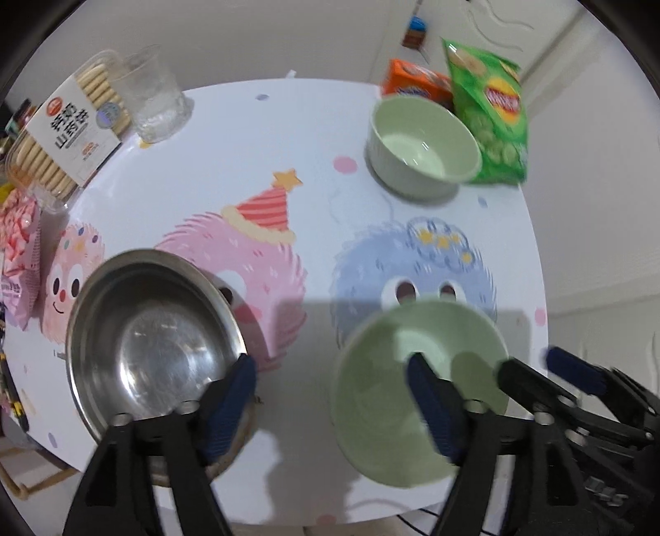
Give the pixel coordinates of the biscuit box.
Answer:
(66, 128)

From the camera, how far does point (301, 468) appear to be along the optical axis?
7.02 inches

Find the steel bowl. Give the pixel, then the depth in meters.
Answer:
[149, 342], 0.176 meters

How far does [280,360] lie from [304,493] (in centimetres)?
13.0

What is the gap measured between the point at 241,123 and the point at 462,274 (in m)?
0.288

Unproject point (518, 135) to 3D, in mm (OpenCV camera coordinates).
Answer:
(220, -181, 196)

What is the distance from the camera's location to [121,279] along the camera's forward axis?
5.74 inches

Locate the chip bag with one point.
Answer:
[491,120]

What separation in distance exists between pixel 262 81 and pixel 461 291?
35.7cm

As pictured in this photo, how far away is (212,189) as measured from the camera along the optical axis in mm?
211

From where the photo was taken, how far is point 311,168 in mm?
227

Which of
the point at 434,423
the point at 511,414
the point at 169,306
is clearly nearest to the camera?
the point at 434,423

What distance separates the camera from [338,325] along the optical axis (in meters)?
0.204

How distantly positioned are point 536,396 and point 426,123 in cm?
26.7

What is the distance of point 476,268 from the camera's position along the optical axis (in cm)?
23.1

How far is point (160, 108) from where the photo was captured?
0.589 feet

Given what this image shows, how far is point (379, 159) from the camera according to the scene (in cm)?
20.0

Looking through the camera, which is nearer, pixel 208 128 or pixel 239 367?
pixel 239 367

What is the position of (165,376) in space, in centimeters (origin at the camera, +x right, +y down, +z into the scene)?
(-14.3, 7.5, 17.5)

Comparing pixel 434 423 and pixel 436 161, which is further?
pixel 436 161

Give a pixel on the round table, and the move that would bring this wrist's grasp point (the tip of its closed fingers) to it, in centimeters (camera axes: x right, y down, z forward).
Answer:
(314, 124), offset (-1.9, -21.7, 10.8)
